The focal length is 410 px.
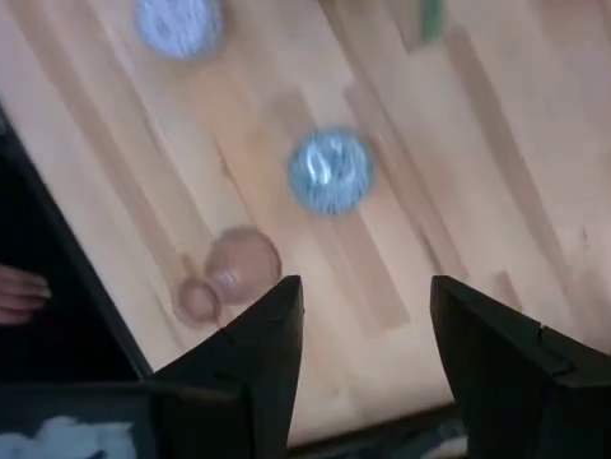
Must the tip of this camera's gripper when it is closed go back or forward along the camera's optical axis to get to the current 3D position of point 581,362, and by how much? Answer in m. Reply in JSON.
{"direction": "back", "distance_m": 0.047}

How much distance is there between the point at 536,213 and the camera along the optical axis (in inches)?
11.85

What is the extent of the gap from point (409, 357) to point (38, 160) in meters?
0.394

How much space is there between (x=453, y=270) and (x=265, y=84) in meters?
0.214

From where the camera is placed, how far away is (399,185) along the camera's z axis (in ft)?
1.067

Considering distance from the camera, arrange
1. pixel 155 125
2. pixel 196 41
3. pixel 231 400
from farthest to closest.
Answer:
pixel 155 125, pixel 196 41, pixel 231 400

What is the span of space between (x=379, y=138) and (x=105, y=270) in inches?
11.72

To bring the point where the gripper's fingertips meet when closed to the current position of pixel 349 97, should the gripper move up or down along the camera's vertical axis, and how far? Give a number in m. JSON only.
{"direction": "up", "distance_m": 0.120}

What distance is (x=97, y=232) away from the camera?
0.417 m

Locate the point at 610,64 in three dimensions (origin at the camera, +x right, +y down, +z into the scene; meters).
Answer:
(0.208, -0.113, 0.266)

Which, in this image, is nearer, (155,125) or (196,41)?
(196,41)

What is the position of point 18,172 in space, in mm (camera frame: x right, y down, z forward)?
(-285, -56, 432)

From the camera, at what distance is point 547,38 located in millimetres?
273

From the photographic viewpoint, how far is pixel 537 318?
318mm

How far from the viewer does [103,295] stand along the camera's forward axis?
0.433 m

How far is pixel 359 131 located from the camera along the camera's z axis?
32.4 centimetres

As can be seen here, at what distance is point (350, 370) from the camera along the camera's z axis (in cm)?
37.4

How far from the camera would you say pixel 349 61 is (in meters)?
0.314

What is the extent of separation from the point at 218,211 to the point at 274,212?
0.052 metres

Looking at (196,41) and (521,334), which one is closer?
(521,334)

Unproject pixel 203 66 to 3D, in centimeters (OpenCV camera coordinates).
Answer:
(-8.4, -13.4, 34.8)

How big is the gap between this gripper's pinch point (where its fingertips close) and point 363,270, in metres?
0.244

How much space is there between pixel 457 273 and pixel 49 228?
0.401m

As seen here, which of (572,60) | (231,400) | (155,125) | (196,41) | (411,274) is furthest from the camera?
(155,125)

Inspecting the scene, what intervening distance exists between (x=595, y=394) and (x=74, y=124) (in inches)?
17.40

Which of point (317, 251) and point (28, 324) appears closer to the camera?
point (317, 251)

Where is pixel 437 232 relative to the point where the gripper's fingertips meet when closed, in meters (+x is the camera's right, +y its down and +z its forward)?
(0.087, -0.016, 0.217)
